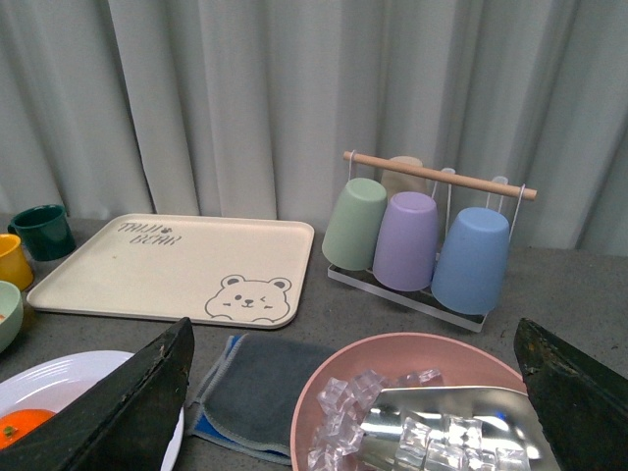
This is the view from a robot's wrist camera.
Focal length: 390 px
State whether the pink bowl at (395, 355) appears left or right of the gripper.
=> Right.
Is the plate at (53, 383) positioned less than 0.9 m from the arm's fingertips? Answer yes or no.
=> Yes.
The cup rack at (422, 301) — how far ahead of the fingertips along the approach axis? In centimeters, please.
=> 33.5 cm.
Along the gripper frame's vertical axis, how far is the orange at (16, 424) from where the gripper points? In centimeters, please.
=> Down by 24.1 cm.
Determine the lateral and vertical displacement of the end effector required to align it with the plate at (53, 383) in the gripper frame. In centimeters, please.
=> Left by 28.2 cm, down by 26.3 cm.
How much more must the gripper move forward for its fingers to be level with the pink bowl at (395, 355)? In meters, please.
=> 0.182 m.
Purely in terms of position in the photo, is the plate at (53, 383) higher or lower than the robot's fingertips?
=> Lower.
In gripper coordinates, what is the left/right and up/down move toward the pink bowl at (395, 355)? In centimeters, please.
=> Right by 6.6 cm, down by 20.2 cm.
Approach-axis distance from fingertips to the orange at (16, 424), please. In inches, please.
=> 5.4 in.
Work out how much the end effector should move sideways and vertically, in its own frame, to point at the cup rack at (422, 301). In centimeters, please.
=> Right by 13.5 cm, down by 26.2 cm.
